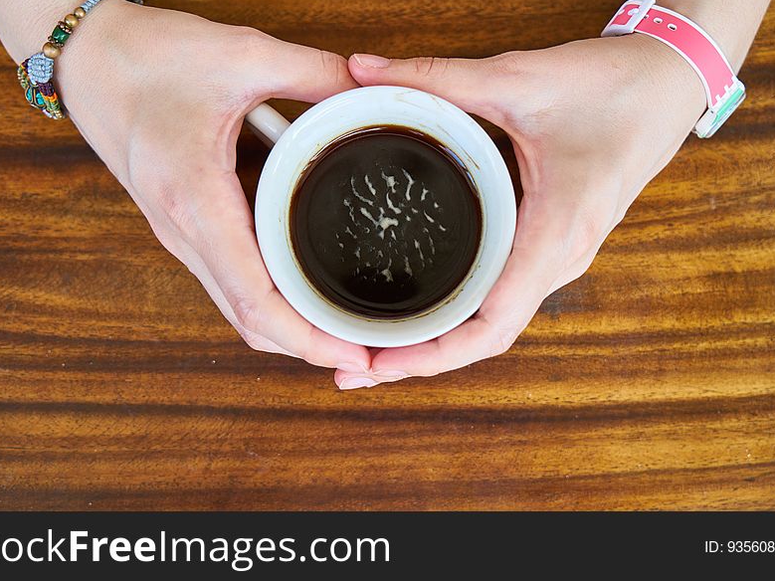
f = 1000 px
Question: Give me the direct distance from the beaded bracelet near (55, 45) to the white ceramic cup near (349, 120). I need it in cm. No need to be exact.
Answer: About 12 centimetres.

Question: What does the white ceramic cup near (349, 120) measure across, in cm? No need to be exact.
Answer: About 10 centimetres.

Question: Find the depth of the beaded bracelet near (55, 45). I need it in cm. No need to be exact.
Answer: About 37 centimetres.

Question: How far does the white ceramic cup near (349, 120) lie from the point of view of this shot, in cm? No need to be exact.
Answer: About 35 centimetres.

